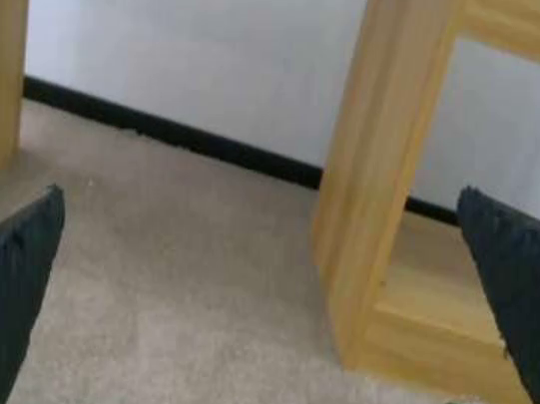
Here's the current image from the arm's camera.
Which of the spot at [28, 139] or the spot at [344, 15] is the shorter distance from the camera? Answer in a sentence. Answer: The spot at [28, 139] is closer.
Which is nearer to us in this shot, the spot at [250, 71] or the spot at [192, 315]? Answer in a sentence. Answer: The spot at [192, 315] is closer.
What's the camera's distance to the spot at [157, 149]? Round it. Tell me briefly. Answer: Maybe 1.2 meters.
